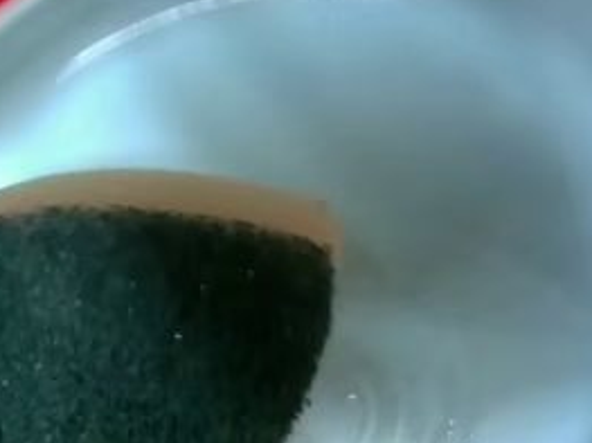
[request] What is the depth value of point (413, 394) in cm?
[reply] 15.8 cm
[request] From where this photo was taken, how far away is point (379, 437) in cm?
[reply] 15.7 cm
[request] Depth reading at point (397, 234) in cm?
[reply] 14.9 cm
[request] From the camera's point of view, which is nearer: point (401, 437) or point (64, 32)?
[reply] point (64, 32)
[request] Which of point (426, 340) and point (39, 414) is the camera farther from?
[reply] point (426, 340)
